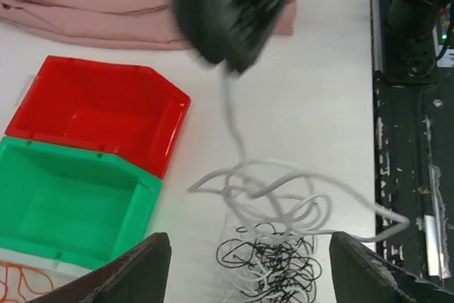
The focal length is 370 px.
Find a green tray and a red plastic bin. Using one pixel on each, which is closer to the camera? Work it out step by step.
Green tray: at (59, 207), depth ≈ 46.3 cm
Red plastic bin: at (99, 106), depth ≈ 51.5 cm
Compare the depths: 46.3 < 51.5
Closer to the camera: green tray
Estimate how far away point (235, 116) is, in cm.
50.0
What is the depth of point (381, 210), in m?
0.43
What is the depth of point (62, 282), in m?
0.42
